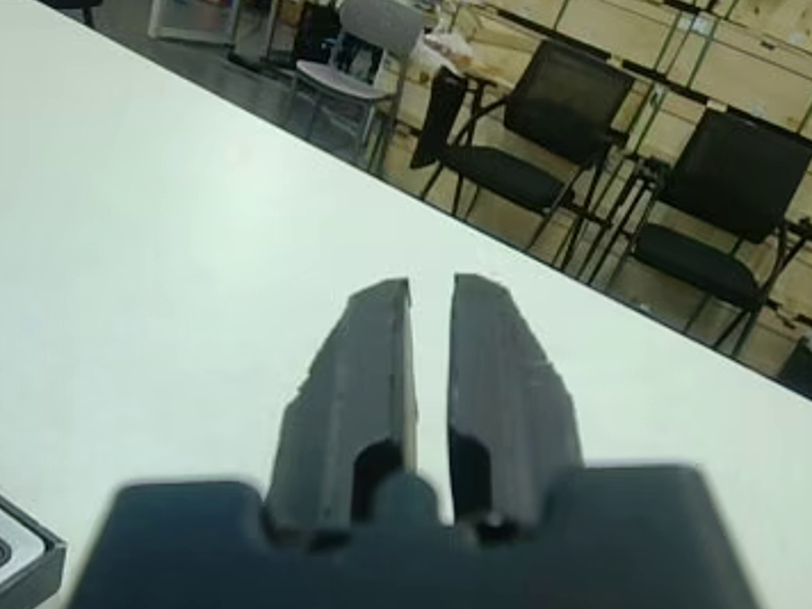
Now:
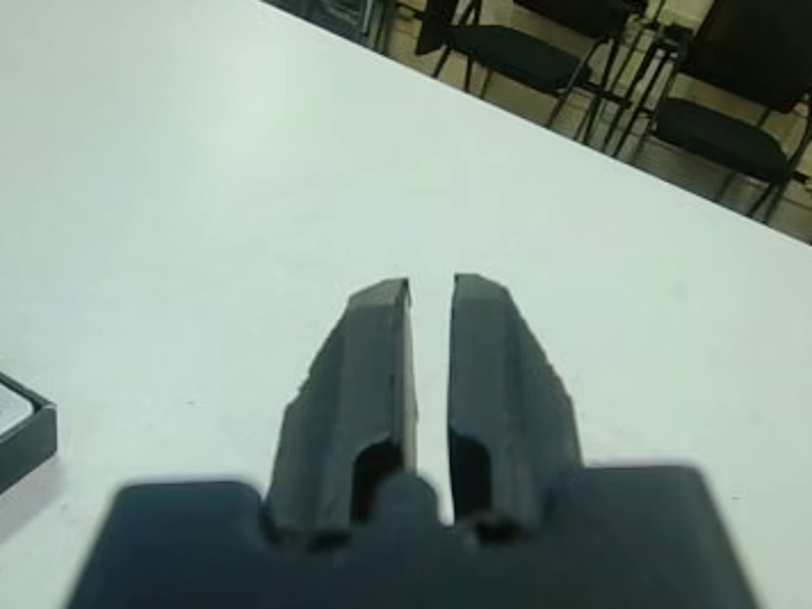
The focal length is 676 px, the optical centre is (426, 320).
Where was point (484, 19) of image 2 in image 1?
[477, 141]
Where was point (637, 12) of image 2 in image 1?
[619, 144]
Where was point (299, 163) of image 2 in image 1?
[305, 289]
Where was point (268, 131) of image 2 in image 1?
[276, 256]
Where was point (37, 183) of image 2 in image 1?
[57, 303]
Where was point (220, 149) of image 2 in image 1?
[230, 273]
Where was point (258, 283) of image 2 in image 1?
[261, 413]
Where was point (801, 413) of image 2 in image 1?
[780, 566]
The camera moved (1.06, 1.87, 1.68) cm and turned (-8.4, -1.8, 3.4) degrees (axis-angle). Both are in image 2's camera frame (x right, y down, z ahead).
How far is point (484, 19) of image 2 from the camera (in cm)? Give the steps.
Match in image 1: (477, 141)
Lens distortion: small
Without the rotation = (477, 141) rotated by (8.4, 1.8, -3.4) degrees = (487, 26)
Shift in y = 26 - 19 = 7 px, too small to triangulate
Depth: about 327.7 cm
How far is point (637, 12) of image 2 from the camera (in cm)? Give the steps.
Match in image 1: (619, 144)
Lens distortion: small
Without the rotation = (619, 144) rotated by (8.4, 1.8, -3.4) degrees = (639, 18)
Shift in y = 18 - 12 = 6 px, too small to triangulate
Depth: about 295.4 cm
